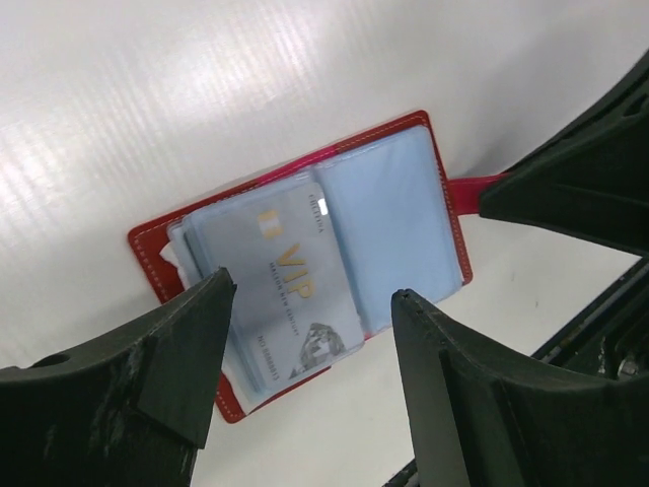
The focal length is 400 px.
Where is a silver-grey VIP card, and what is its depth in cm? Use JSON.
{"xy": [296, 322], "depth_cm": 18.9}
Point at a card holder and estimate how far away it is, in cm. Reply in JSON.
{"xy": [379, 178], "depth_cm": 19.6}
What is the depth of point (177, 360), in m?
0.100
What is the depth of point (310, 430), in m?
0.214
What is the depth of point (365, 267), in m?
0.201
